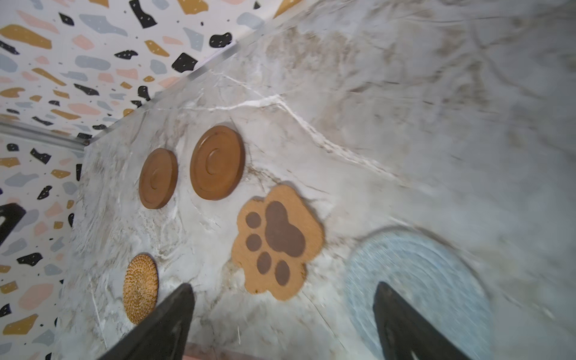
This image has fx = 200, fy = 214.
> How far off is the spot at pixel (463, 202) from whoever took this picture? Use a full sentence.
From where the picture was taken, the spot at pixel (463, 202) is about 16.6 cm away.
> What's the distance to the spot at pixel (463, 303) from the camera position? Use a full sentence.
The spot at pixel (463, 303) is at a depth of 15.4 cm.
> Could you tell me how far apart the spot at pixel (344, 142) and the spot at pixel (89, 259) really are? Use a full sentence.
The segment joining the spot at pixel (344, 142) and the spot at pixel (89, 259) has a length of 63.1 cm.
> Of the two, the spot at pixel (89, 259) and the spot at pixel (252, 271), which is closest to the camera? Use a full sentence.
Comparing how far the spot at pixel (89, 259) and the spot at pixel (252, 271) are from the camera, the nearer is the spot at pixel (252, 271).
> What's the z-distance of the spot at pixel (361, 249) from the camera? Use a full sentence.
From the viewpoint of this photo, the spot at pixel (361, 249) is 19.3 cm away.
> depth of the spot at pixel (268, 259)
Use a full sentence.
Measured from the camera, the spot at pixel (268, 259) is 23.8 cm away.
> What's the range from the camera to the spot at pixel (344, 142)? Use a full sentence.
The spot at pixel (344, 142) appears at a camera distance of 22.3 cm.
